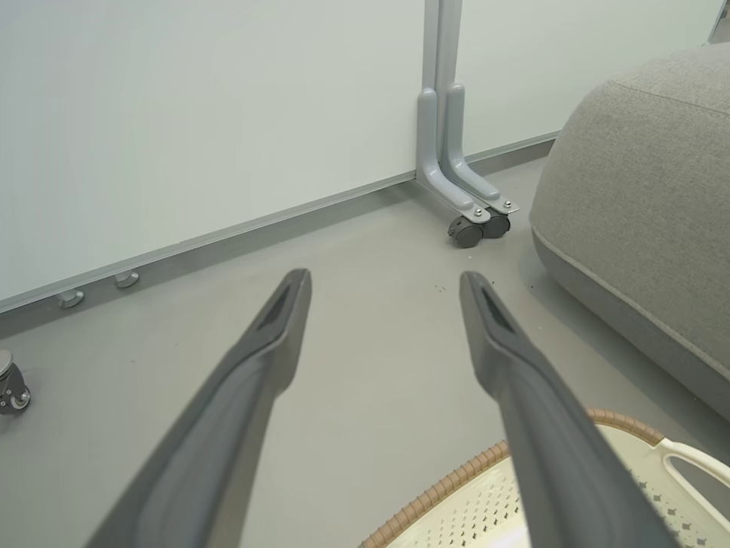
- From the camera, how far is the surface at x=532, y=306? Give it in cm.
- 58.0 cm.
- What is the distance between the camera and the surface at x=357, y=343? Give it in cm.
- 54.4 cm.
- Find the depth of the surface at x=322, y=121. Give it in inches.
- 24.1 in.
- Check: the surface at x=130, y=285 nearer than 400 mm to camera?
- No.
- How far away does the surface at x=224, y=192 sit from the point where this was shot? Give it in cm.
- 59.8 cm.
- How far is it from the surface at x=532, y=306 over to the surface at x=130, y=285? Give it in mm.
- 674 mm.
